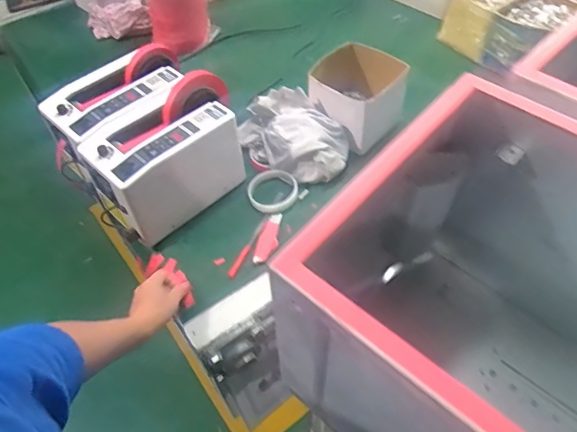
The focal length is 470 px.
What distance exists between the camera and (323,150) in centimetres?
77.6

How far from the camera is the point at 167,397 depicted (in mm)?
1313

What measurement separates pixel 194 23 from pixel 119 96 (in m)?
0.491

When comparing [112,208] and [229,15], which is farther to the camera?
[229,15]

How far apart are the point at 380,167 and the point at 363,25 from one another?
0.918m

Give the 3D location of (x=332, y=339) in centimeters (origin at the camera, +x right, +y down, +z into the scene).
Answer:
(3.6, 10.1, 38.2)

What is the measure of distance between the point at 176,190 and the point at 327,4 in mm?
755

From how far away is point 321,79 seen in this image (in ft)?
2.776

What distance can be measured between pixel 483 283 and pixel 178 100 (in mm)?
524

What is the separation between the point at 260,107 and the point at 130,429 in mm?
990

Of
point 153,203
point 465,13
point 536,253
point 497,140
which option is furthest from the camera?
point 465,13

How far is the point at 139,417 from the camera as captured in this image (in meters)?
1.300

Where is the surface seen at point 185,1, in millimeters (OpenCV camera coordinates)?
(-235, -491, 1067)

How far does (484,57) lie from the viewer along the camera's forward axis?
38.45 inches

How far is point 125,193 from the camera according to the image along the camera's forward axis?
645 millimetres

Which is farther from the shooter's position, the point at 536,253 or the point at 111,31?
the point at 111,31

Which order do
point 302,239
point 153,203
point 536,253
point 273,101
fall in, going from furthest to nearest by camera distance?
point 273,101 → point 153,203 → point 536,253 → point 302,239

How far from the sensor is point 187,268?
2.348 ft

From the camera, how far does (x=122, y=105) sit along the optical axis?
0.743 m

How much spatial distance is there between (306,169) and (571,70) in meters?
0.424

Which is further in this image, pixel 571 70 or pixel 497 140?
pixel 571 70

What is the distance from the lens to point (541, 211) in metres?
0.588

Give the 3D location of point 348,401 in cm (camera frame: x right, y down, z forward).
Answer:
(6.2, 19.1, 48.2)
